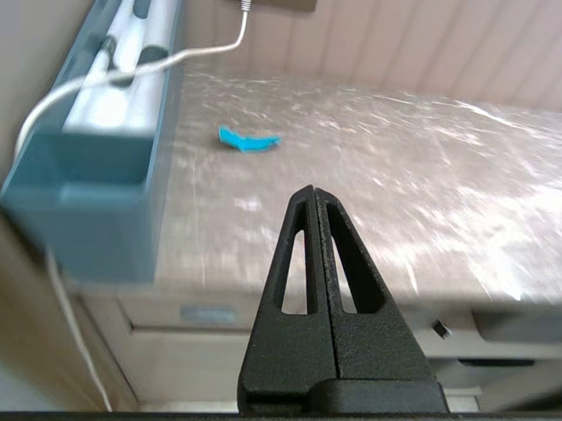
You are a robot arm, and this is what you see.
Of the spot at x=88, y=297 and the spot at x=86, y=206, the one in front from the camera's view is the spot at x=86, y=206.
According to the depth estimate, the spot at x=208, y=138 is 65.8 centimetres from the camera.
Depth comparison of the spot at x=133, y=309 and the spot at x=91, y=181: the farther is the spot at x=133, y=309.
